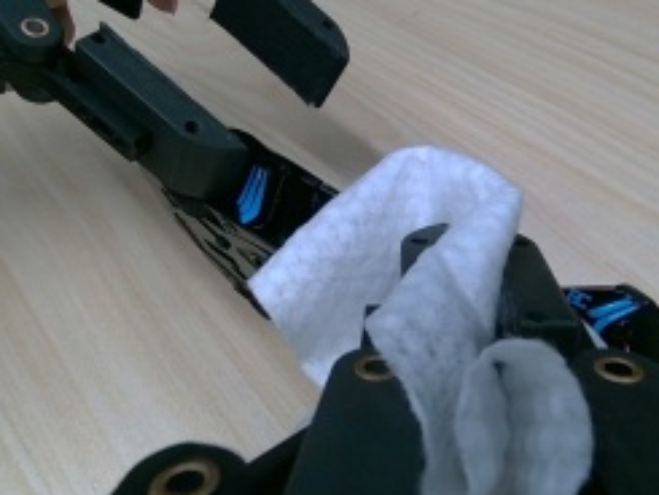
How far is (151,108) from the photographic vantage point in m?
0.130

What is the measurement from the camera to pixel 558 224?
202mm

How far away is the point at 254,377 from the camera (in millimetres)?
191

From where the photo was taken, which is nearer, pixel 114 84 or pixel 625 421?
pixel 625 421

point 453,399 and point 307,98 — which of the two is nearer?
point 453,399

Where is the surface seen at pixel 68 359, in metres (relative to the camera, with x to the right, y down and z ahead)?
(-0.087, 0.038, 0.211)

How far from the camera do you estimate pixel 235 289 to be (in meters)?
0.212

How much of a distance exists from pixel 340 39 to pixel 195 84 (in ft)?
0.539

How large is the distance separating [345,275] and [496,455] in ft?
0.185

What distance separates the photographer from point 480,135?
23.9 centimetres

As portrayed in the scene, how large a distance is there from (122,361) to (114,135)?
9.3 centimetres

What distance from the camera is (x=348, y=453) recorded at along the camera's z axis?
5.9cm

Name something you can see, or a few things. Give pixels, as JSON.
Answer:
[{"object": "folded white wipe", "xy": [402, 259]}]

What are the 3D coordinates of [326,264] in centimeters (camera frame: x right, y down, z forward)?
(0.0, 0.3, 11.4)

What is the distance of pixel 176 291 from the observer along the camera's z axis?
220mm

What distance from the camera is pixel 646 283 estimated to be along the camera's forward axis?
179 mm

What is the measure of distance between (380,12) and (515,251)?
0.835 ft

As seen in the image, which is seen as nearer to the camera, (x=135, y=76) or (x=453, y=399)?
(x=453, y=399)
